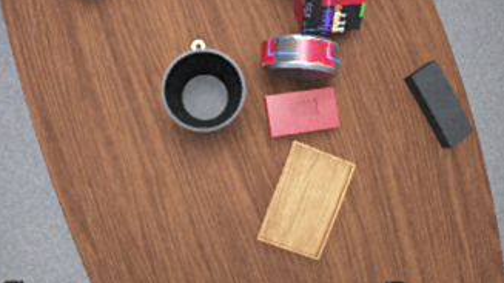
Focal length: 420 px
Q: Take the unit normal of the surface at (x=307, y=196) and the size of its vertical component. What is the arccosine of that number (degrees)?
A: 0
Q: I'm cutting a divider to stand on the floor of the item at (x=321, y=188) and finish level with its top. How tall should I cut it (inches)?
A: 0.3
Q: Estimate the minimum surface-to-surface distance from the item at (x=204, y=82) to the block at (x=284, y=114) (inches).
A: 1.3
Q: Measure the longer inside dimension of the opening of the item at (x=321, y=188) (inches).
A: 4.6
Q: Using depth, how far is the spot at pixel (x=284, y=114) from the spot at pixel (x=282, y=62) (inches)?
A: 2.9
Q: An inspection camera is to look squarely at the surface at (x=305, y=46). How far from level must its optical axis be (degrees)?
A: 86
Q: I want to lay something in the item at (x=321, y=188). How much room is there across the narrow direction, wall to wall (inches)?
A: 2.9
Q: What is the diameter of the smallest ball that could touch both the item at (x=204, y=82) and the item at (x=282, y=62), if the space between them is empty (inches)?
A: 1.2
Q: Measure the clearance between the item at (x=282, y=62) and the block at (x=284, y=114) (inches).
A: 0.4
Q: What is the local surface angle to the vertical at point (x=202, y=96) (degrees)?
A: 90
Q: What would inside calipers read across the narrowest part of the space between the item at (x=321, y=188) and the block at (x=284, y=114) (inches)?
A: 0.3
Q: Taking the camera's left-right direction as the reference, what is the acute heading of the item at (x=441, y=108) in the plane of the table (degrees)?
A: 57
